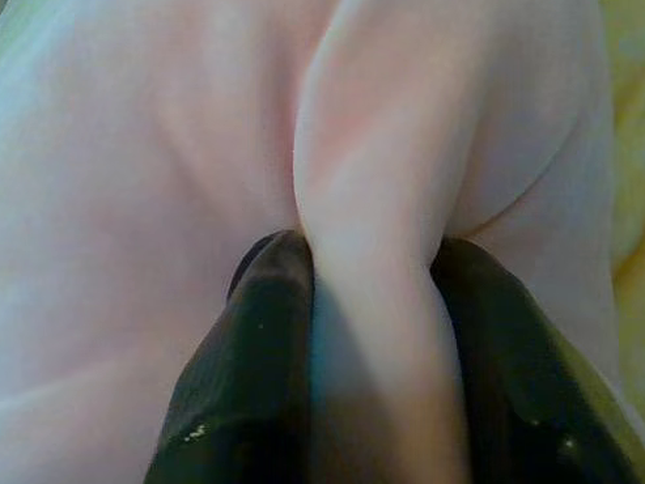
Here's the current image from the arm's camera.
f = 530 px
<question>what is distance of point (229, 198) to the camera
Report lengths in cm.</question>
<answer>10.6</answer>
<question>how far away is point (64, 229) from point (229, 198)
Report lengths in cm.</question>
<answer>3.5</answer>
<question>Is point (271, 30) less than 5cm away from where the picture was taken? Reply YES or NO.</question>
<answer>NO</answer>
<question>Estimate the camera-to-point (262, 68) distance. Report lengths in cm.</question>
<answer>10.5</answer>
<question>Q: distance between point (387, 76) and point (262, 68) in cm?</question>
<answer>2.7</answer>
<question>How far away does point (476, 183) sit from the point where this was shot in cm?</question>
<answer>10.0</answer>
